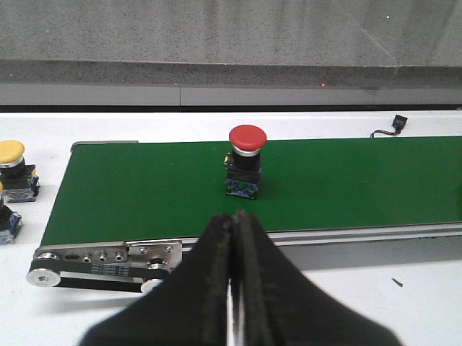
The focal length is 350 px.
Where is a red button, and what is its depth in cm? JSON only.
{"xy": [246, 137], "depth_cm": 35.4}
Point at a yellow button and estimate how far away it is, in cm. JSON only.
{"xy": [11, 149], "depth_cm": 41.3}
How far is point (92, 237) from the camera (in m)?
0.33
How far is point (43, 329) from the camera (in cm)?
33.3
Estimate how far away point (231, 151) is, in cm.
44.6
